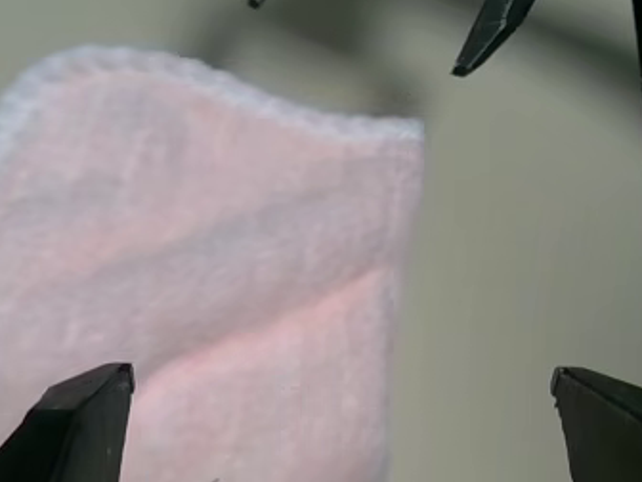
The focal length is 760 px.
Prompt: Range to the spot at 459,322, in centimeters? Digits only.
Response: 27.0

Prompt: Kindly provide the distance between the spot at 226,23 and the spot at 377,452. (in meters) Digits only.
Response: 0.231

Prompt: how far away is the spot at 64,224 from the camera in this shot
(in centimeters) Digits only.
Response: 18.5

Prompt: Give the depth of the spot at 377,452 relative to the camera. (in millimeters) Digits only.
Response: 192

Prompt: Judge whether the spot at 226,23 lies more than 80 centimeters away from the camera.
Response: Nope.

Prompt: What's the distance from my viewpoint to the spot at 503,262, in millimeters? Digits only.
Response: 296

